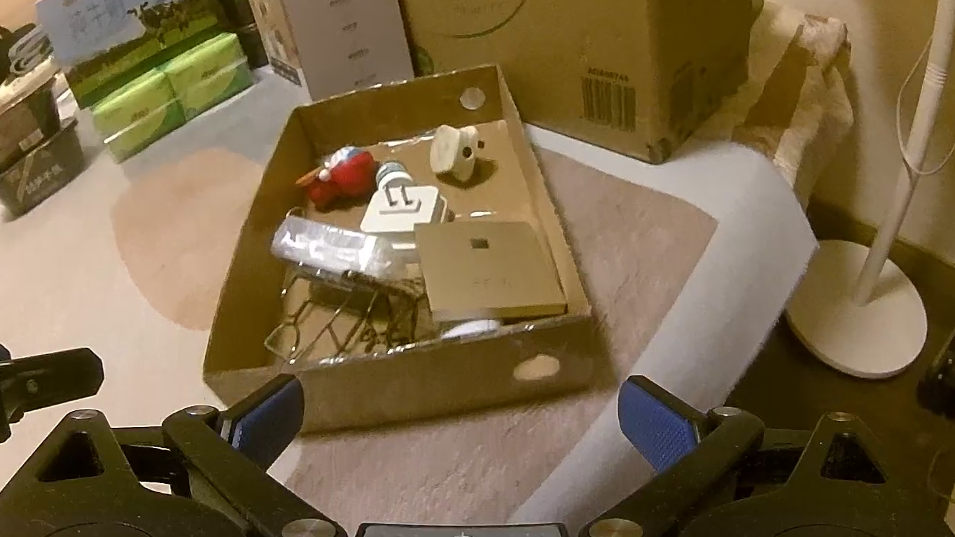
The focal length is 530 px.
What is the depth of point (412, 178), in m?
0.434
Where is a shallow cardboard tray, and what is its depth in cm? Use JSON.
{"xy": [393, 388], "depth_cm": 26.5}
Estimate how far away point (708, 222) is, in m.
0.365
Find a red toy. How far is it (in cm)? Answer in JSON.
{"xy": [339, 179], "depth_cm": 43.7}
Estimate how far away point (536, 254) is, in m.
0.354
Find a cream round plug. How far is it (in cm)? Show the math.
Location: (456, 145)
Endpoints: (451, 177), (456, 128)
Apparent size = √((456 - 451)² + (177 - 128)²) = 49 px
Actual size ≈ 4.1 cm
Depth = focal length × actual size / apparent size = 530 × 4.1 / 49 = 44.3 cm
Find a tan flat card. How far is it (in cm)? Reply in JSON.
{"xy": [486, 276], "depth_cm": 33.1}
